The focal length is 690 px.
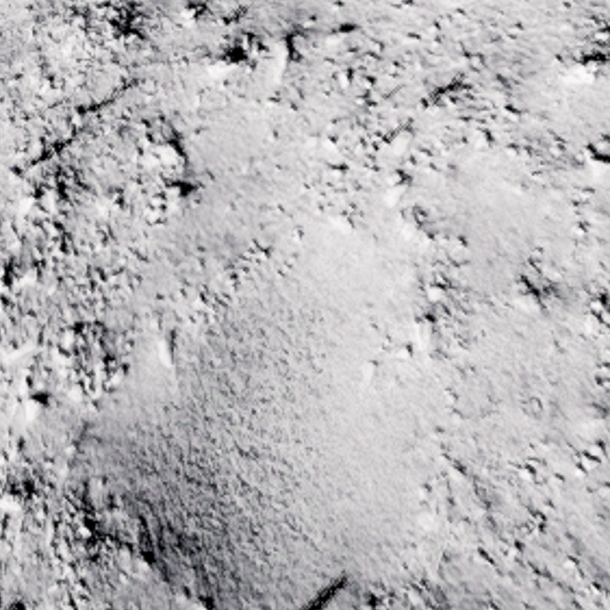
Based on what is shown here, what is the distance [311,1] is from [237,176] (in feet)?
2.24

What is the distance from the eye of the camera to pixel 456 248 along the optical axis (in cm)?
172

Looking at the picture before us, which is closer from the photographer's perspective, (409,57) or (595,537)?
(595,537)

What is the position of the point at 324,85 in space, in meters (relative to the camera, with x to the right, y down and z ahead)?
(0.06, -0.69, 2.15)

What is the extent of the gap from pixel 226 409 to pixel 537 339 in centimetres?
85

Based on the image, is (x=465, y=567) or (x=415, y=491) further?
(x=415, y=491)

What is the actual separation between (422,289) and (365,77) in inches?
29.3

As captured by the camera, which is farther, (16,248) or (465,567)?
(16,248)

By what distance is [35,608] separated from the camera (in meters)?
2.14

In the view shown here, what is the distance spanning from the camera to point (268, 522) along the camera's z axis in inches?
71.6

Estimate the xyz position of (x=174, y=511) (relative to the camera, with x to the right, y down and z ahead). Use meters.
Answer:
(-0.29, 0.49, 1.99)

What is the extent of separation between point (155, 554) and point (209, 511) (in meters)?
0.17

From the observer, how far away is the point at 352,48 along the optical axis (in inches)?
84.1

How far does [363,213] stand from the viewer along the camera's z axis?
1.92 metres

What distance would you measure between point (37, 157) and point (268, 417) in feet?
5.21

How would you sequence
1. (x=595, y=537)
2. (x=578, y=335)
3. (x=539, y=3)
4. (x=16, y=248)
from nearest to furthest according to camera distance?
(x=595, y=537), (x=578, y=335), (x=539, y=3), (x=16, y=248)

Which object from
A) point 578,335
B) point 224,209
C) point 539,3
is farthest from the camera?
point 224,209

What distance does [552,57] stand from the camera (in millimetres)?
1706

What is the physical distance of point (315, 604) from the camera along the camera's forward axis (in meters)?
1.69

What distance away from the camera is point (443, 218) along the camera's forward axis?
177cm

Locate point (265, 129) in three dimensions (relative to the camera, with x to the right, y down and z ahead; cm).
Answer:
(-12, -57, 224)

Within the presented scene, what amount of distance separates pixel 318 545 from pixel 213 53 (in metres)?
1.68

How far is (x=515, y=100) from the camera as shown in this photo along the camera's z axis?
1737mm
